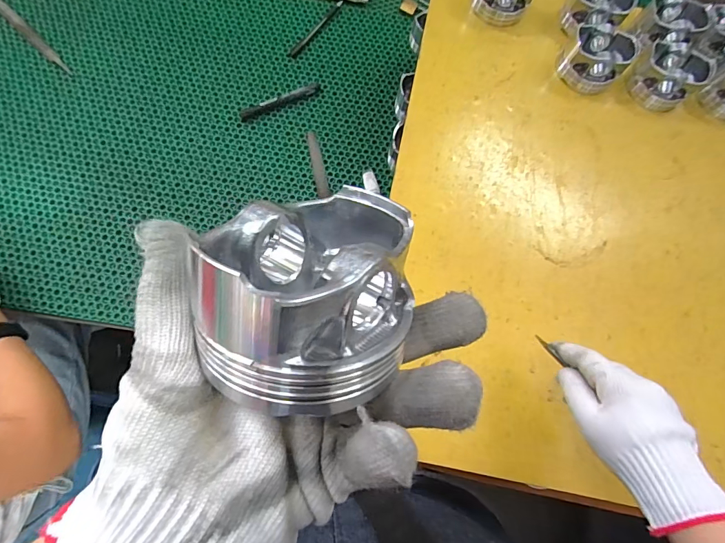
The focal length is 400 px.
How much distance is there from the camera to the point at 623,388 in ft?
1.042

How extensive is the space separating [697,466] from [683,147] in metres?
0.421

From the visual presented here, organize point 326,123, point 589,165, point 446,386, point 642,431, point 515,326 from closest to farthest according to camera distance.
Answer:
1. point 446,386
2. point 642,431
3. point 515,326
4. point 589,165
5. point 326,123

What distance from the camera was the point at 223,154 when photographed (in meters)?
0.658

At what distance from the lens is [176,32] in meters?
0.711

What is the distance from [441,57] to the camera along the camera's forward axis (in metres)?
0.528

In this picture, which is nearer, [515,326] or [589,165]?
[515,326]

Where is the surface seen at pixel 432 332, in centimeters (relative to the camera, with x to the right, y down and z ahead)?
(2.9, 2.5, 16.5)

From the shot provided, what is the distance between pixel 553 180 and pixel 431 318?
1.361 feet

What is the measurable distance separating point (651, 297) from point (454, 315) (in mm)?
424

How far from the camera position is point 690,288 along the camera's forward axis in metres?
0.473

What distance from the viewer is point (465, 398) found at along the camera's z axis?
0.128 m

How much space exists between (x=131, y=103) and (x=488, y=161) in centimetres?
58.7

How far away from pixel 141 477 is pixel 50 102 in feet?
2.540

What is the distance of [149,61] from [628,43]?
727 millimetres

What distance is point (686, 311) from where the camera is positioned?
1.536ft

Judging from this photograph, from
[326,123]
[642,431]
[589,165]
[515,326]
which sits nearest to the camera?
[642,431]

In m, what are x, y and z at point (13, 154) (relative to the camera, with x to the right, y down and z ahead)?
(-0.553, -0.186, 0.641)

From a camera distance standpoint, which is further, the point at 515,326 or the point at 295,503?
the point at 515,326

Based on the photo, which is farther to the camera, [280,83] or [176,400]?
[280,83]

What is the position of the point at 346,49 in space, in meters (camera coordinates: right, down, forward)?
(-0.028, -0.398, 0.724)

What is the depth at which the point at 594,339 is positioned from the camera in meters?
0.458

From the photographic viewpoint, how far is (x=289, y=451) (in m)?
0.156
